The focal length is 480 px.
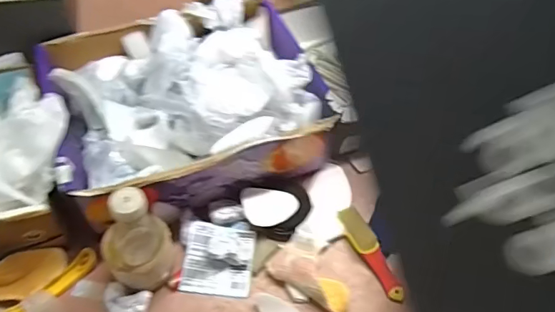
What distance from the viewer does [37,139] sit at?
631mm

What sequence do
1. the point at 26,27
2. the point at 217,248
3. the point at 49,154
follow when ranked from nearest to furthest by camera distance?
the point at 49,154
the point at 217,248
the point at 26,27

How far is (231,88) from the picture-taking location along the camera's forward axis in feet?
2.588

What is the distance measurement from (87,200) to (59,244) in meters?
0.121

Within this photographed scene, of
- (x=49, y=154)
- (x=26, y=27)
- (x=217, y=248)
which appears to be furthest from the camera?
(x=26, y=27)

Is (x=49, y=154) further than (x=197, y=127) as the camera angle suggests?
No

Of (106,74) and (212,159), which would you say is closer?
(212,159)

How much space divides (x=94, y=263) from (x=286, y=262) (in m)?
0.283

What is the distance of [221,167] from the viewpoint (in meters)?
0.694

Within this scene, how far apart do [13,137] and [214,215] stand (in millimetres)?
295

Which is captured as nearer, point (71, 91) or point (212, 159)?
point (212, 159)

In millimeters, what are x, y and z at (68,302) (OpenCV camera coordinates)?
(-296, 207, 675)

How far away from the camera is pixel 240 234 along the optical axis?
73.6 cm

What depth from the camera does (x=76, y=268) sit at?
2.286 feet

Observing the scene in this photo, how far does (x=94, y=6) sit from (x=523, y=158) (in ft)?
3.185

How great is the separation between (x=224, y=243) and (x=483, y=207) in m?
0.553

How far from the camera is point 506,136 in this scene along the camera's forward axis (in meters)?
0.196

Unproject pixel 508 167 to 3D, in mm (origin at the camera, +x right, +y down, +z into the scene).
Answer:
(95, 5, 196)

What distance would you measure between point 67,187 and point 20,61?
311 millimetres

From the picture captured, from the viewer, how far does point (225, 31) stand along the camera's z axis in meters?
0.911

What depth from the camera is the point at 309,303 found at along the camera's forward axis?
714mm

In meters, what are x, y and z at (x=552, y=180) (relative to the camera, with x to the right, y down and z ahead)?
(0.110, 0.010, 0.191)

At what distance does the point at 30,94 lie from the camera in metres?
0.704
